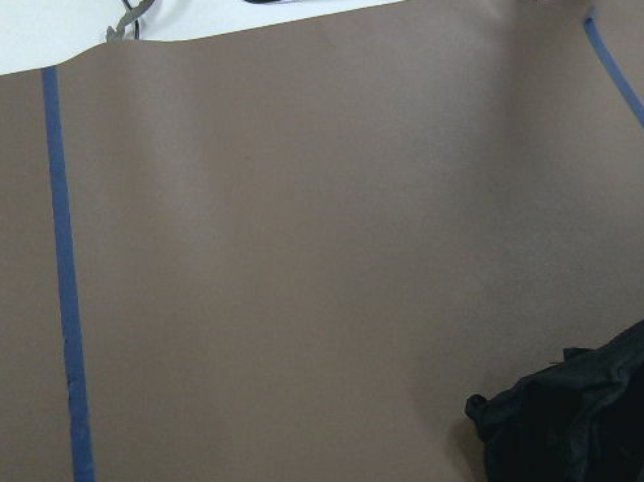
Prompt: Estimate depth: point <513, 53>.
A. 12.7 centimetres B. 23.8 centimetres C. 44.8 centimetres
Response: C.

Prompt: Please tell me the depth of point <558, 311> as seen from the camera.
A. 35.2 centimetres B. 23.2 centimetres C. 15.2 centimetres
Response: A.

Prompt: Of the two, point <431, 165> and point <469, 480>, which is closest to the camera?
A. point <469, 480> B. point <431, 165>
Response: A.

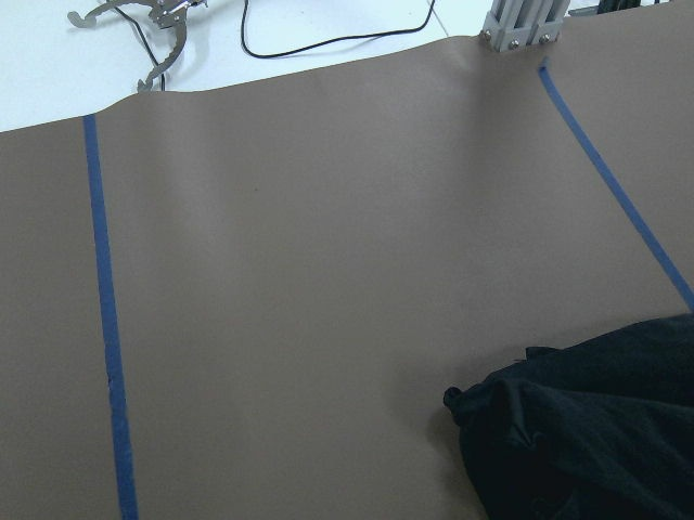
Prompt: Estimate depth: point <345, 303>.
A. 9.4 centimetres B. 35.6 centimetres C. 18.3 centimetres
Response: B.

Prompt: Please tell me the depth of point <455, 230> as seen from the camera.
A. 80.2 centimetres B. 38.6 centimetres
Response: B.

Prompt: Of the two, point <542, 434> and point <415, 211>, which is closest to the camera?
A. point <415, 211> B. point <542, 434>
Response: B.

